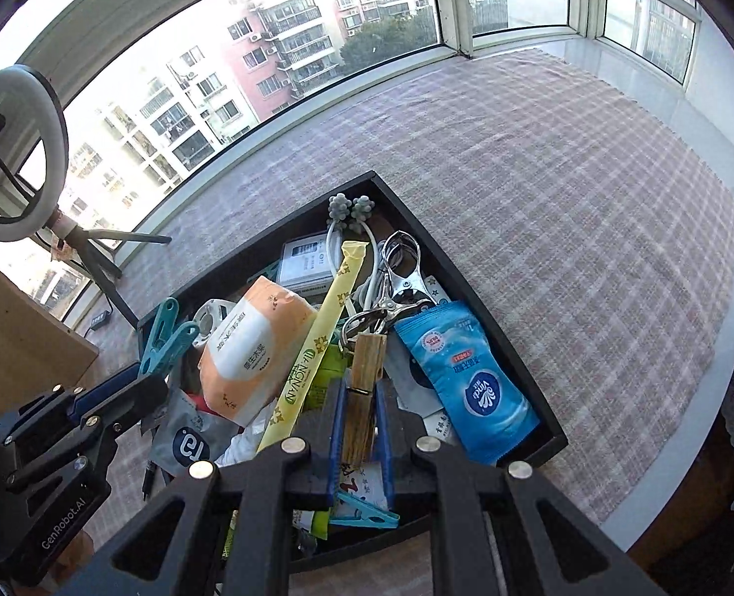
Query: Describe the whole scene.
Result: A black tray full of small household items, including tissue packs, clips and packets, sits on a checked cloth beside a curved window. Black gripper jaws reach in from the bottom of the photo, and a ring light stands at the left. Apartment buildings can be seen outside.
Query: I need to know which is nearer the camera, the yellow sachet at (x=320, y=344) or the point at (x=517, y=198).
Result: the yellow sachet at (x=320, y=344)
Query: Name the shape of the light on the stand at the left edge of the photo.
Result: A ring
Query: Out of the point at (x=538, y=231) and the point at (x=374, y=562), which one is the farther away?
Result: the point at (x=538, y=231)
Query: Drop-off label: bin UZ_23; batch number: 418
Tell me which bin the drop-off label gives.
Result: The drop-off label gives bin UZ_23.
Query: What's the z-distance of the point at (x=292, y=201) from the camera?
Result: 0.382 metres
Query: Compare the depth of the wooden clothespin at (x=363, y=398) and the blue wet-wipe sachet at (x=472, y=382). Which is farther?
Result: the blue wet-wipe sachet
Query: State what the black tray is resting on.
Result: A checked cloth
